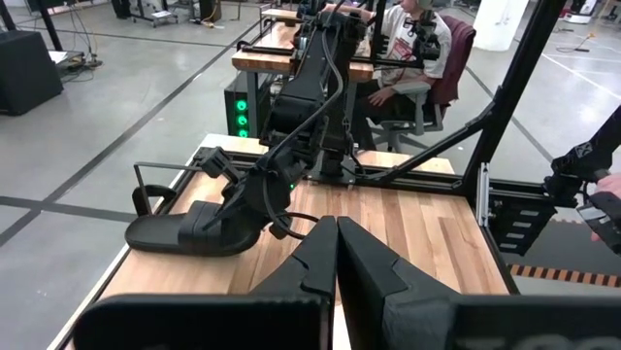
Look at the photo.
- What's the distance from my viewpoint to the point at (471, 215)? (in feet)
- 2.6 ft
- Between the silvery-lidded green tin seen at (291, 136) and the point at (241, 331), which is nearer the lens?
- I can't see the silvery-lidded green tin here.
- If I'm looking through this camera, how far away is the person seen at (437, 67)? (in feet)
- 5.2 ft
